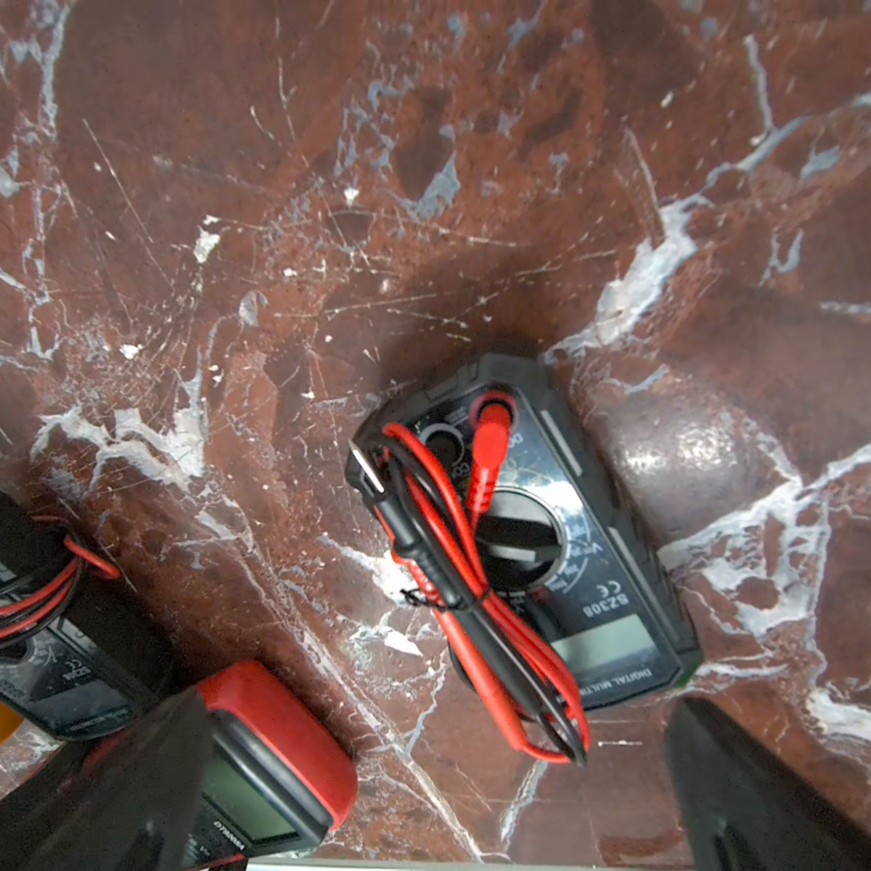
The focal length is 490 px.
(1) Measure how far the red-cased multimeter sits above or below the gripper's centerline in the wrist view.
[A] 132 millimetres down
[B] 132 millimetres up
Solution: A
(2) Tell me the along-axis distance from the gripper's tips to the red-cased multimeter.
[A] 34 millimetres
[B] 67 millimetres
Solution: B
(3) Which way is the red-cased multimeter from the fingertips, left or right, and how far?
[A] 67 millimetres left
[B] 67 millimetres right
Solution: A
